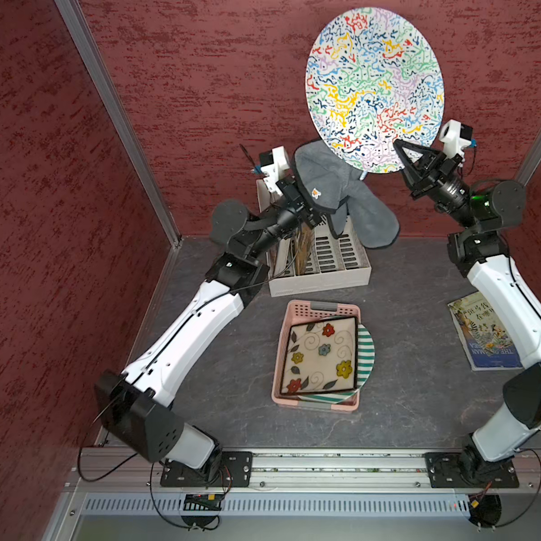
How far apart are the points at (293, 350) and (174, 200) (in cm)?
67.4
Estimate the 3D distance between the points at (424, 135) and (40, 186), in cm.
75.8
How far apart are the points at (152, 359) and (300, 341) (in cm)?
54.2
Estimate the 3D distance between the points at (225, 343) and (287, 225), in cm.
56.5
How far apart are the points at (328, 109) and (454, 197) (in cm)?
25.6
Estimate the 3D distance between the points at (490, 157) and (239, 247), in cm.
89.4
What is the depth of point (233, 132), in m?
0.946
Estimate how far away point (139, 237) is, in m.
1.036
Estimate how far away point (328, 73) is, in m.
0.512
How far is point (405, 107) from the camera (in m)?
0.561
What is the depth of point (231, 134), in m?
0.950
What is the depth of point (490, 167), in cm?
104.3
